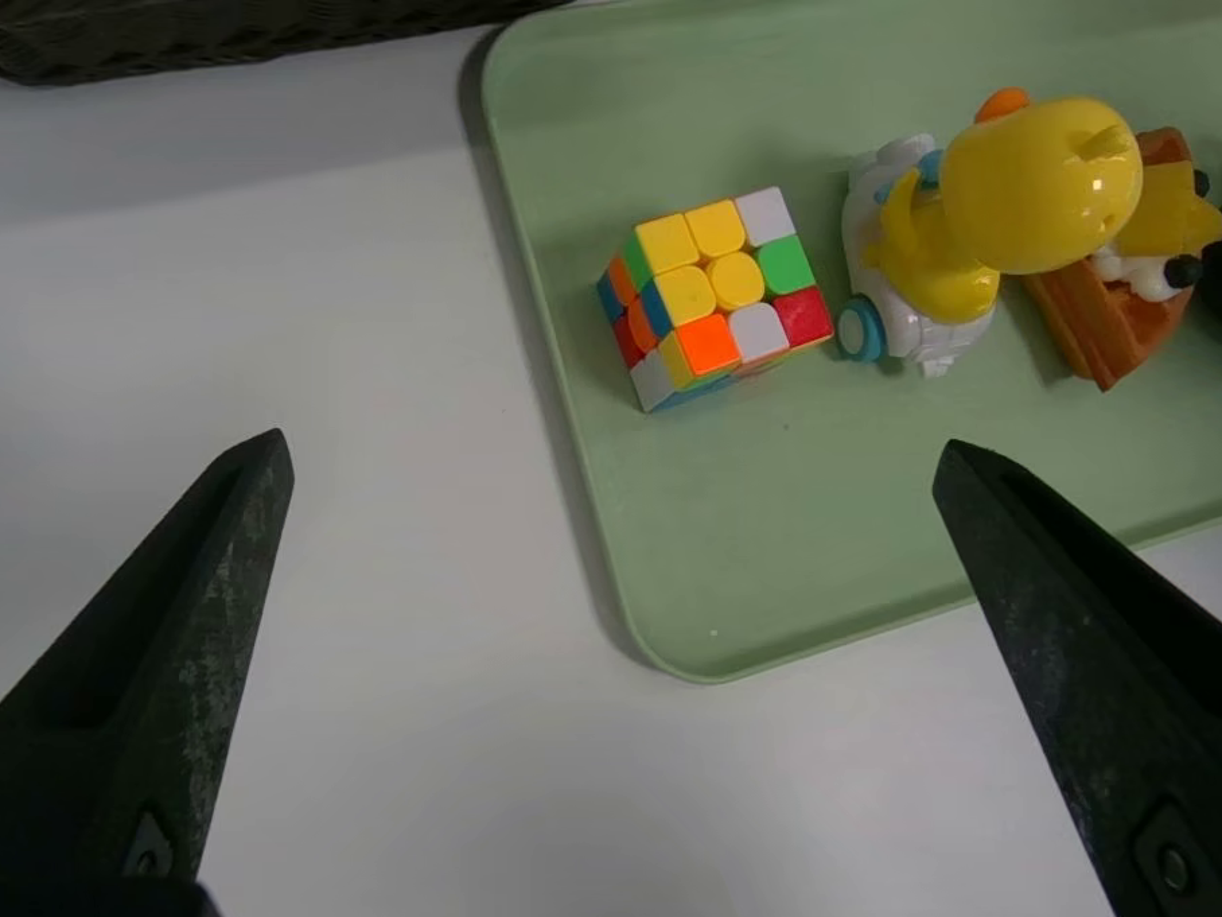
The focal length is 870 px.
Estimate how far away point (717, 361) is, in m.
0.286
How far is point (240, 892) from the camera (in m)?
0.294
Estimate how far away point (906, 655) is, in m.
0.347
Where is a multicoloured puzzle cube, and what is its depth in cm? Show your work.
Position in the image: (709, 294)
Edges: (678, 213), (741, 376)
Size in the image = sqrt((741 - 678)^2 + (376 - 213)^2) = 175 px
True size: about 5.8 cm
Depth = focal length * true size / size in the image = 870 * 5.8 / 175 = 28.8 cm
